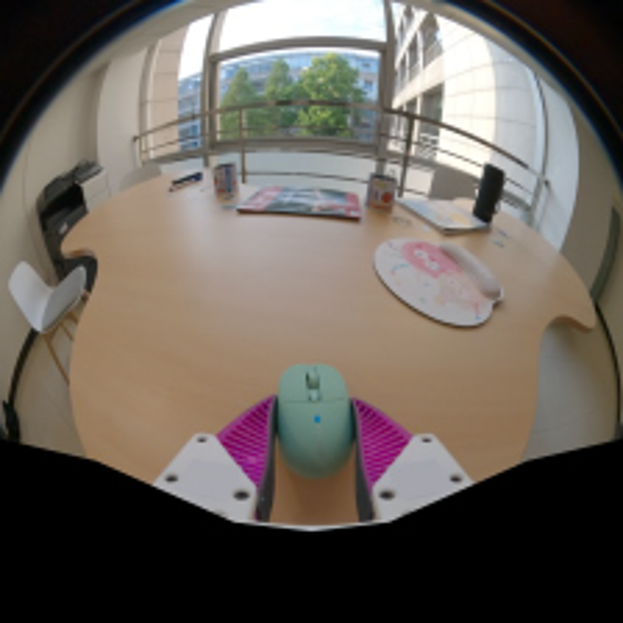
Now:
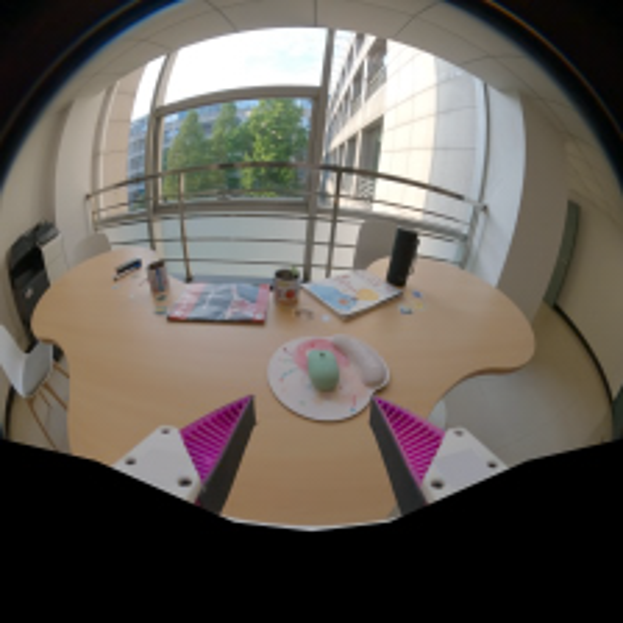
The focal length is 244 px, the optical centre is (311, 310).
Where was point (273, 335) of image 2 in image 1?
[373, 232]
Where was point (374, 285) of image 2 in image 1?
[464, 213]
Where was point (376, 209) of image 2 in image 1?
[446, 161]
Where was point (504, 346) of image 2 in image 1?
[577, 304]
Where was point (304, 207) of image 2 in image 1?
[373, 148]
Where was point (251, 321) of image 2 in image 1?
[344, 217]
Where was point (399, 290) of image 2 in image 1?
[487, 225]
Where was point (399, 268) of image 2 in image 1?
[486, 203]
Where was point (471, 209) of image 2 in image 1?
[535, 180]
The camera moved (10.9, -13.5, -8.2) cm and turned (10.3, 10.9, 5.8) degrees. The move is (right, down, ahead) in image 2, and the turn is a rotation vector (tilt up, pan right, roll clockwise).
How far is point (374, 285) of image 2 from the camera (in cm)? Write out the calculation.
Same point in image 1: (464, 213)
Lens distortion: too large to triangulate
Estimated depth ≈ 82.0 cm
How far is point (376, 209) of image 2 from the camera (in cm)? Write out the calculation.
Same point in image 1: (446, 161)
Lens distortion: too large to triangulate
Estimated depth ≈ 190.1 cm
